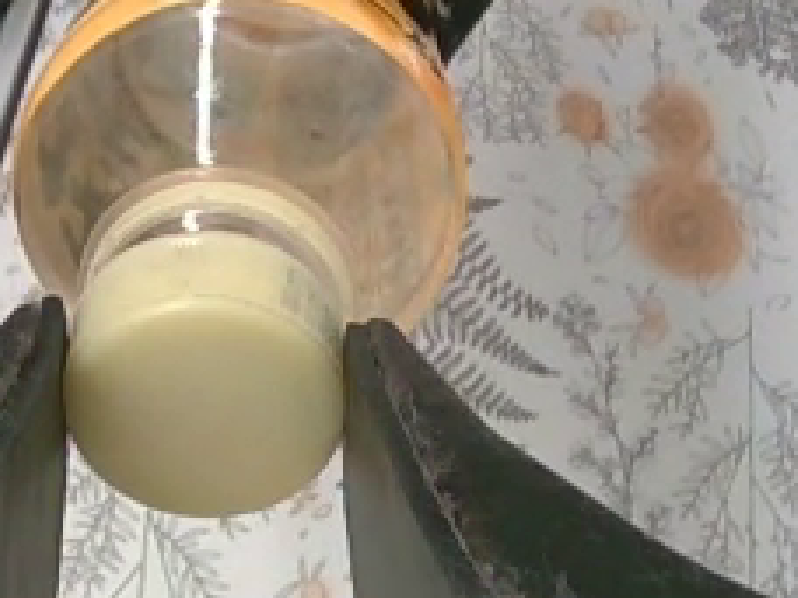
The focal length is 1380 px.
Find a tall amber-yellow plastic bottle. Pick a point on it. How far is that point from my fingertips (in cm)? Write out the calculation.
Where the fingertips would meet: at (207, 346), depth ≈ 14.9 cm
Tall amber-yellow plastic bottle: at (243, 141), depth ≈ 16.6 cm
Forward = object depth − fingertip depth = 16.6 − 14.9 = 1.7 cm
Right of the fingertips ≈ 0.4 cm
Down from the fingertips ≈ -2.2 cm
Total distance = √(forward² + right² + down²) = √(1.7² + 0.4² + (-2.2)²) = 2.8 cm
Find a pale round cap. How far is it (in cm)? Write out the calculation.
Position in the image: (204, 347)
Opposite edges: (199, 515), (208, 232)
Size in pixels = √((208 − 199)² + (515 − 232)²) = 283 px
Physical size ≈ 3.0 cm
Depth = focal length × physical size / size in pixels = 1380 × 3.0 / 283 = 14.6 cm
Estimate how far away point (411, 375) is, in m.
0.123
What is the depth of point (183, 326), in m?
0.135
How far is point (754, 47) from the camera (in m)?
0.560
